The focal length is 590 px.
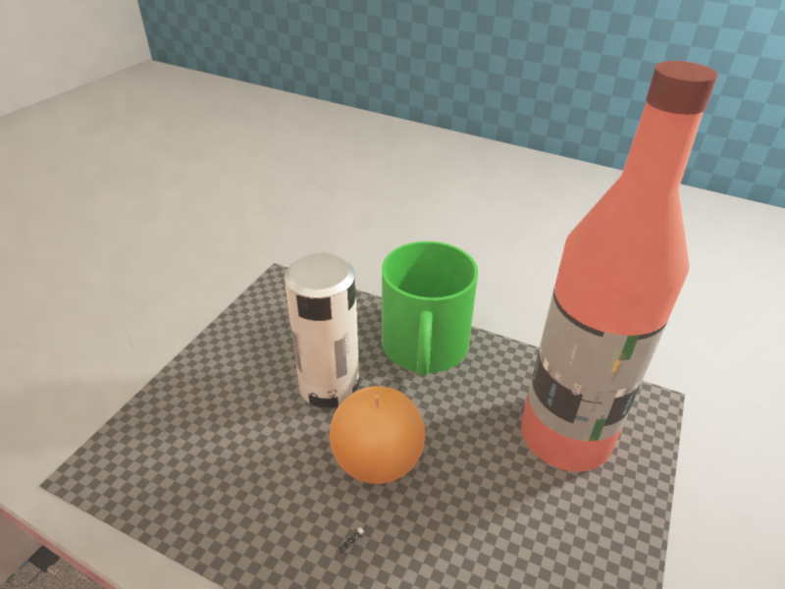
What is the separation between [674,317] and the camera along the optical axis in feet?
1.992

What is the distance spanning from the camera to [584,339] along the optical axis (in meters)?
0.381

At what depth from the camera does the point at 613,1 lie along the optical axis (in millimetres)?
741

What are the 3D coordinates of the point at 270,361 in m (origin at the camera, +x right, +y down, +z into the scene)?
(-0.115, 0.063, 0.551)

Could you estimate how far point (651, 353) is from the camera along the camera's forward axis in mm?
390

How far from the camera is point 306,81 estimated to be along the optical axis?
1042mm

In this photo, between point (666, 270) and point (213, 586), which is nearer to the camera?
point (666, 270)

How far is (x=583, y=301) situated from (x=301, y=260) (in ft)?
0.686

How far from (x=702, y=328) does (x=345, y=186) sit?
1.548ft

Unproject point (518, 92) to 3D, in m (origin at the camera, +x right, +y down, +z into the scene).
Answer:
(0.187, -0.299, 0.867)

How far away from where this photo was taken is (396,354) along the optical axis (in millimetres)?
542

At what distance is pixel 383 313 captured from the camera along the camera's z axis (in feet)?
1.760

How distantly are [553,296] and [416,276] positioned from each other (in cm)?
19.3

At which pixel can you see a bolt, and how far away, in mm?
[350,540], 413 mm

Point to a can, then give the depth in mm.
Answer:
(324, 328), 443 mm

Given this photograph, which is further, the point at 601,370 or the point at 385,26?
the point at 385,26

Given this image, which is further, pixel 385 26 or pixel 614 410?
pixel 385 26

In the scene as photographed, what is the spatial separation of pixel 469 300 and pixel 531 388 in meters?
0.093

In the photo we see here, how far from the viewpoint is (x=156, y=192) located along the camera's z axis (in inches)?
31.01
